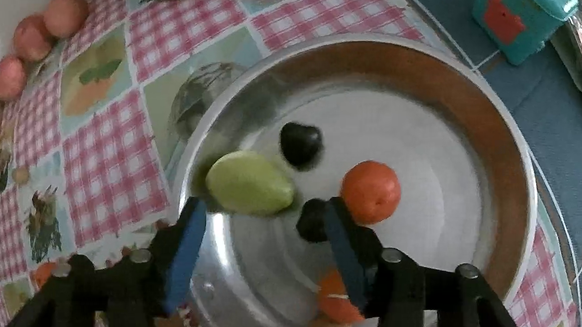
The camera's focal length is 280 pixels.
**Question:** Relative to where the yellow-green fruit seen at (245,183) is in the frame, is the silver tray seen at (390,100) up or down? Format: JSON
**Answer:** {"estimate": "up"}

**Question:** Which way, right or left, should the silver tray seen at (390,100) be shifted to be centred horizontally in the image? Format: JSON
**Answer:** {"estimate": "left"}

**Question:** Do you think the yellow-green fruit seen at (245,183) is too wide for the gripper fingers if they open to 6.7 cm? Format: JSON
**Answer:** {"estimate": false}

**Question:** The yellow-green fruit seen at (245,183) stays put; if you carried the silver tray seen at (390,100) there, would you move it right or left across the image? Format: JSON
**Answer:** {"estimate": "left"}

